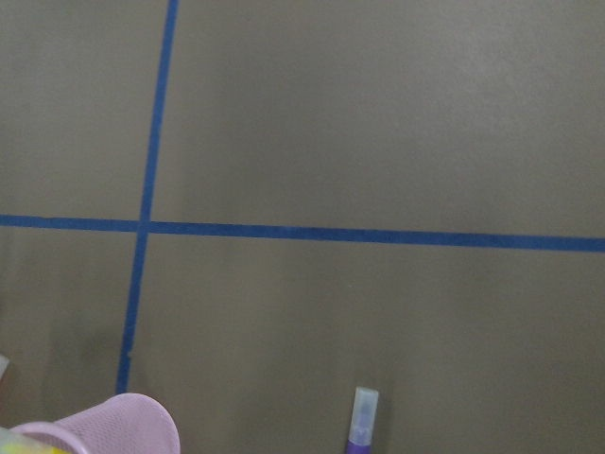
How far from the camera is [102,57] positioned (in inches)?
14.83

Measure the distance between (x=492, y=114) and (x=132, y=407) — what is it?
13.31 inches

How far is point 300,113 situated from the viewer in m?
0.340

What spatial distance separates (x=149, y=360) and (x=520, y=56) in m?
0.359

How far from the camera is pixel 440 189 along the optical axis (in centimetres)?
31.5

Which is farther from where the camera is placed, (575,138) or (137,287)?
(137,287)

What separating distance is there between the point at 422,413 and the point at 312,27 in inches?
11.80

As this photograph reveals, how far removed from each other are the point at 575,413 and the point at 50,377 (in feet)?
1.271

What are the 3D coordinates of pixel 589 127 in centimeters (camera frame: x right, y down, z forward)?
(19.9, -6.8, 30.2)

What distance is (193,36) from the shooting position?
364mm

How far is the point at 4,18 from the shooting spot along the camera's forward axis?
15.77 inches

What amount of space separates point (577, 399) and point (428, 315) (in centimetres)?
10.7

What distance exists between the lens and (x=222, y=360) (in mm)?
328

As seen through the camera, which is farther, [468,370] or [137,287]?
[137,287]

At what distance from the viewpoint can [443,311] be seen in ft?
1.001

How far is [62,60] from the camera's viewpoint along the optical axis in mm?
384

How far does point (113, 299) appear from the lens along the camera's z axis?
349 millimetres

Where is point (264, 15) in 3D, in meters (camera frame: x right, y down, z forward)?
(-0.031, -0.171, 0.355)

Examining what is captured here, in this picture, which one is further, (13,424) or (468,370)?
(13,424)

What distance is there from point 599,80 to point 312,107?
0.669ft

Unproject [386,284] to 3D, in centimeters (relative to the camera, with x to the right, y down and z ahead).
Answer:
(6.0, 4.2, 31.4)
